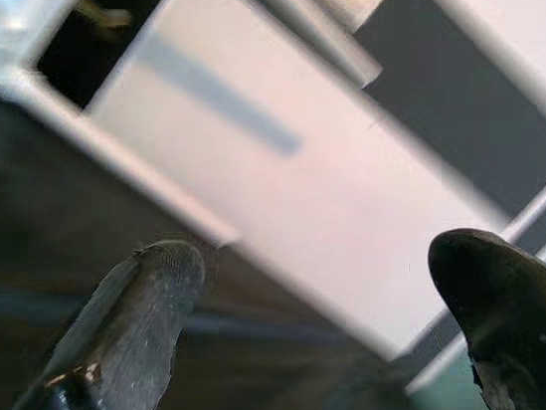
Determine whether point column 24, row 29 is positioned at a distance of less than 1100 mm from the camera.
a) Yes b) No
a

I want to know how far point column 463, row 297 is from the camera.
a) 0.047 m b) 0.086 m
b

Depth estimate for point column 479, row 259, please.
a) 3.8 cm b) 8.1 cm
b

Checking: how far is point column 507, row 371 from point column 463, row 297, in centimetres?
1.8 cm

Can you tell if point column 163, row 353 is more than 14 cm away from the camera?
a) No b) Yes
a

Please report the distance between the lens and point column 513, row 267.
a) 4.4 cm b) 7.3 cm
b

